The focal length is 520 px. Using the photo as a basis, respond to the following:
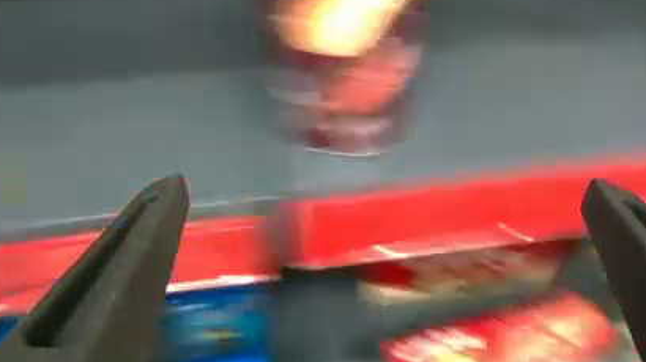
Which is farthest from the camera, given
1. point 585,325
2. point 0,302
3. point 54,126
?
point 585,325

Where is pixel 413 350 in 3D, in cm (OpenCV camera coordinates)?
(8.6, 16.2, 48.4)

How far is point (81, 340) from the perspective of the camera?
0.257 feet

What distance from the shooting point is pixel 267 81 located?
0.372m

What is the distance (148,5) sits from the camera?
444mm

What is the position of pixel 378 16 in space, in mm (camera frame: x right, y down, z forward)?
(32, -94, 301)

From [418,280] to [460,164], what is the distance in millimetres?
346

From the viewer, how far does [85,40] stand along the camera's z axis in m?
0.411

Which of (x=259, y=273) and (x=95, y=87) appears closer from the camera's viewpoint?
(x=259, y=273)

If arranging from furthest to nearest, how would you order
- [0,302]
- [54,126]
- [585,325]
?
1. [585,325]
2. [54,126]
3. [0,302]

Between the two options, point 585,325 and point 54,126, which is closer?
point 54,126

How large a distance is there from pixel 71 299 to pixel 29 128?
300 millimetres

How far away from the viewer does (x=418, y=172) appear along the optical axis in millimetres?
285

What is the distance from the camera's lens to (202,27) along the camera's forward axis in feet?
1.379

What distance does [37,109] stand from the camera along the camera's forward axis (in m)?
0.355

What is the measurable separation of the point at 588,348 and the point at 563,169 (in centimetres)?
29.5

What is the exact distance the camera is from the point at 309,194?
0.278 m

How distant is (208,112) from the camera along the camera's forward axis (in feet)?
1.152

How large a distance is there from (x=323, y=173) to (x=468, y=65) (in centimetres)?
14.2

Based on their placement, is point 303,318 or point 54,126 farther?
point 303,318

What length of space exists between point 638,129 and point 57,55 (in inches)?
15.73

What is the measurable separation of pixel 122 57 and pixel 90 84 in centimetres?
3.4

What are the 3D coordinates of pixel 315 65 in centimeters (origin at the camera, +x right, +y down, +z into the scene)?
(-0.4, -6.9, 31.4)
